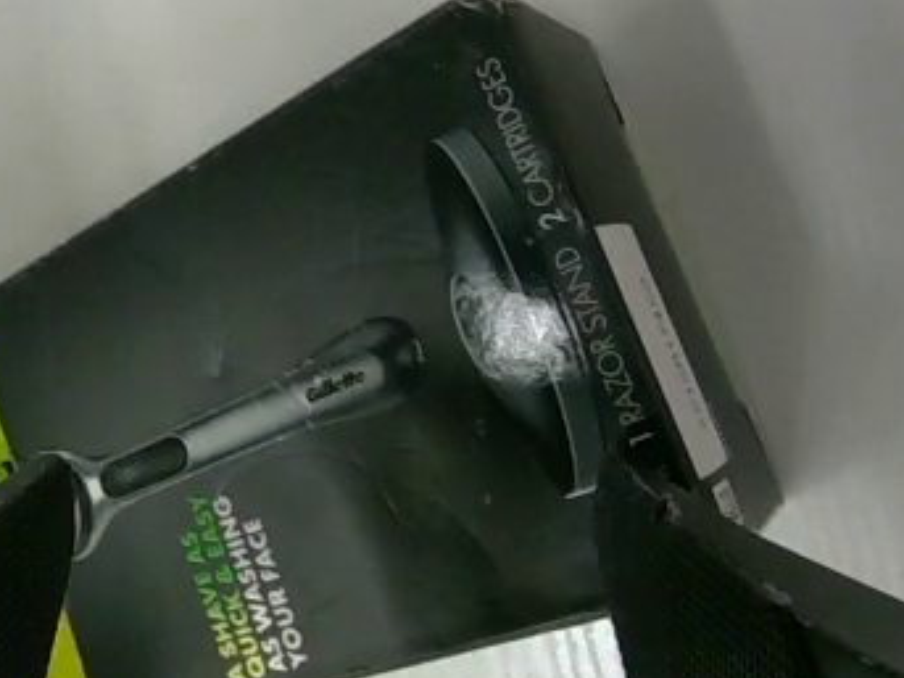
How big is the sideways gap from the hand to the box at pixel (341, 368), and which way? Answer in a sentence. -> It comes to 2mm to the right.
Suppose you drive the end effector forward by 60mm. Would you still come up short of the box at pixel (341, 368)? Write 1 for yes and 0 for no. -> 0
